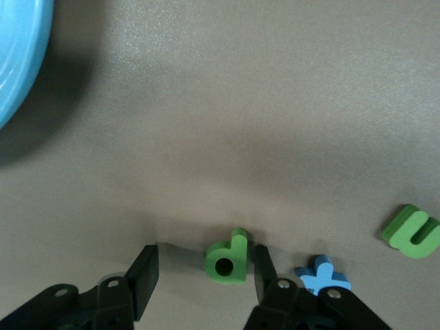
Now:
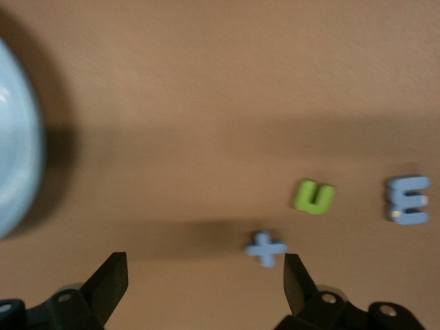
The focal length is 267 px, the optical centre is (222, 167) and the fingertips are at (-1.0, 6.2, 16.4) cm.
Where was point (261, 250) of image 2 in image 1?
[315, 282]
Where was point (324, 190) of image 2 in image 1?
[435, 229]
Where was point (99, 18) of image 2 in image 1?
out of view
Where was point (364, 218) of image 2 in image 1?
out of view
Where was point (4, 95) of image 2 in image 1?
out of view
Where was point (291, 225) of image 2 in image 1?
[366, 261]
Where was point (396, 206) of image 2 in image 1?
out of view
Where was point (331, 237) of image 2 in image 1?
[411, 290]
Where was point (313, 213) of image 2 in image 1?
[406, 254]
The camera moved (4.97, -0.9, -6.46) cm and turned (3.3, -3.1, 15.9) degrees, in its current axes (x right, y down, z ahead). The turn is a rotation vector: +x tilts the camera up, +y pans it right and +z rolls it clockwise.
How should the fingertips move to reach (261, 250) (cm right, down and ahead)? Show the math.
Same point in image 1: (315, 282)
Lens distortion: small
Corrected for the turn = (315, 282) rotated by (-3.3, 3.1, -15.9) degrees = (366, 270)
Parallax in x = 366 − 261 = 105 px
Pixels from centre = 366 − 222 = 144 px
Depth = (focal length × move right − pixels from centre × move ahead) ÷ parallax = (267 × 4.97 − 144 × (-6.46)) ÷ 105 = (1326.99 − (-930.24)) ÷ 105 = 2257.23 ÷ 105 = 21.5 cm
Right of the camera = (x − centre x) × depth ÷ focal length = (261 − 222) × 21.5 ÷ 267 = 3.1 cm
Down from the camera = (y − centre y) × depth ÷ focal length = (250 − 167) × 21.5 ÷ 267 = 6.7 cm
From the fingertips = (right, down, depth) − fingertips = (3.1, 6.7, 21.5) − (-1.0, 6.2, 16.4) = (4.1, 0.5, 5.1) cm
Would the fingertips close on that exact spot? no
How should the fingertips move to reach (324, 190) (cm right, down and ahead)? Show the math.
Same point in image 1: (435, 229)
Lens distortion: small
Corrected for the turn = (435, 229) rotated by (-3.3, 3.1, -15.9) degrees = (473, 182)
Parallax in x = 473 − 324 = 149 px
Pixels from centre = 473 − 222 = 251 px
Depth = (focal length × move right − pixels from centre × move ahead) ÷ parallax = (267 × 4.97 − 251 × (-6.46)) ÷ 149 = (1326.99 − (-1621.46)) ÷ 149 = 2948.45 ÷ 149 = 19.8 cm
Right of the camera = (x − centre x) × depth ÷ focal length = (324 − 222) × 19.8 ÷ 267 = 7.6 cm
Down from the camera = (y − centre y) × depth ÷ focal length = (190 − 167) × 19.8 ÷ 267 = 1.7 cm
From the fingertips = (right, down, depth) − fingertips = (7.6, 1.7, 19.8) − (-1.0, 6.2, 16.4) = (8.6, -4.5, 3.4) cm
Would the fingertips close on that exact spot? no
